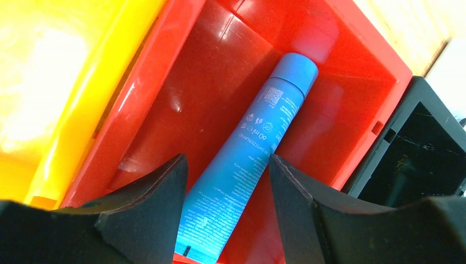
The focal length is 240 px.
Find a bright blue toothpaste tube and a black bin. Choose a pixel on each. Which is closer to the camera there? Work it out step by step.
Bright blue toothpaste tube: at (249, 159), depth ~ 13.4 cm
Black bin: at (417, 159), depth ~ 19.4 cm
Compare the depths: 13.4 < 19.4
Answer: bright blue toothpaste tube
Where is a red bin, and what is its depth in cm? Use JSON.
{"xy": [351, 110], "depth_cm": 12.3}
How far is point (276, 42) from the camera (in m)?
0.15
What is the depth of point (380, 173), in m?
0.22
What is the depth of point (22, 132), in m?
0.13
